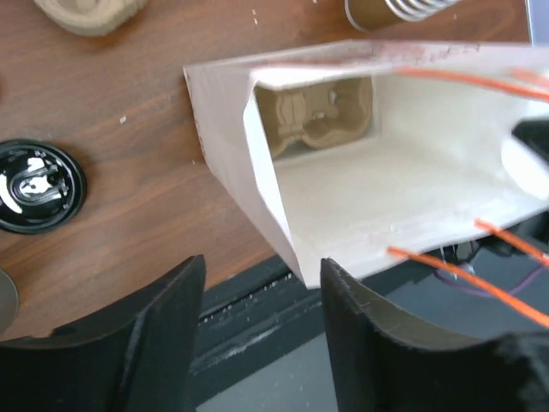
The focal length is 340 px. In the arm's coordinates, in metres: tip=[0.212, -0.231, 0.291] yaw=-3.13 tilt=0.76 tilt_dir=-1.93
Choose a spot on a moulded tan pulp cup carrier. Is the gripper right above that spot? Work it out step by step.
Moulded tan pulp cup carrier: pixel (87, 17)
Spot straight below the gripper: (195, 198)
Gap right in the image ≈ -0.095 m
Gap up in the image ≈ 0.168 m
Image right, in the arm's axes = (cos(yaw), sin(yaw)) = (cos(-3.13), sin(-3.13)) = (-1.000, -0.012)
Image up, in the arm's axes = (-sin(yaw), cos(yaw)) = (0.012, -1.000)
Move = gap right · image right + gap up · image up = -0.095 · (-1.000, -0.012) + 0.168 · (0.012, -1.000) = (0.097, -0.167) m
Goal = tip + move = (0.212, -0.231) + (0.097, -0.167) = (0.309, -0.398) m
Length of the move = √(0.097² + (-0.167)²) = 0.193 m
Lined up (within 0.02 m)? 0.193 ≥ 0.02, so no
